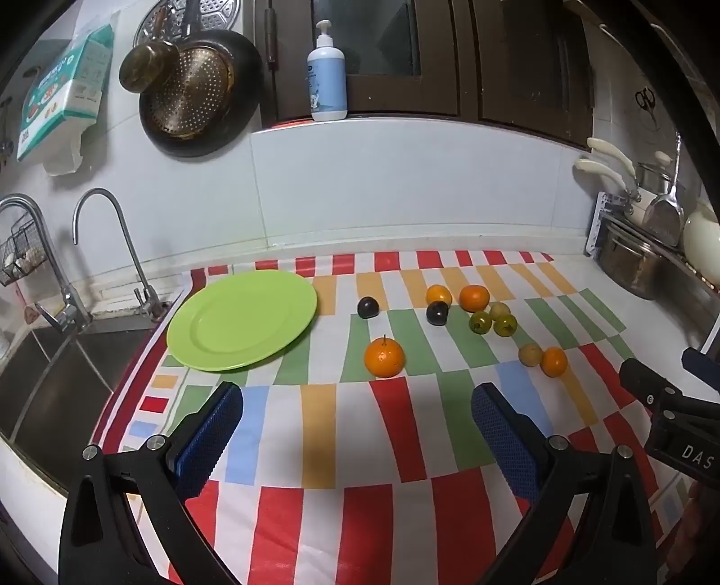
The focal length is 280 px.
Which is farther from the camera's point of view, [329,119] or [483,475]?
[329,119]

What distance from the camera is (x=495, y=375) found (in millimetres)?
260

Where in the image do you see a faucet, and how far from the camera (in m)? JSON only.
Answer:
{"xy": [128, 243], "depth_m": 0.326}

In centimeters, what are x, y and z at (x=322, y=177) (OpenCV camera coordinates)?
(-5.5, -20.4, 40.6)

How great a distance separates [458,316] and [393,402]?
161 millimetres

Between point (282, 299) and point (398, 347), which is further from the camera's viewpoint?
point (282, 299)

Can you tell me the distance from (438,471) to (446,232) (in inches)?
15.85

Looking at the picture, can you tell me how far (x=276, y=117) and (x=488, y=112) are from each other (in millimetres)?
399

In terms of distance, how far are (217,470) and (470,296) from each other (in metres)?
0.35

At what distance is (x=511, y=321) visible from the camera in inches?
11.66

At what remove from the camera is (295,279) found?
1.345 feet

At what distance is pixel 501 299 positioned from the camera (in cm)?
37.1

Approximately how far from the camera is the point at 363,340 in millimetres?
321

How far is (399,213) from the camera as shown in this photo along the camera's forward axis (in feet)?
1.48

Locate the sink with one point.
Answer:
[54,387]

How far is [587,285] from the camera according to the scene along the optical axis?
38.7 cm

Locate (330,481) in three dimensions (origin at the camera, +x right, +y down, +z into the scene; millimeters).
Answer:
(-21, 138, 185)

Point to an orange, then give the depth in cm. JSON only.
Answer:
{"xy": [553, 362], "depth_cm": 23.8}

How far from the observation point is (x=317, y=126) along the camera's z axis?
0.36m

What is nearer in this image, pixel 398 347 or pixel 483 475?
pixel 483 475
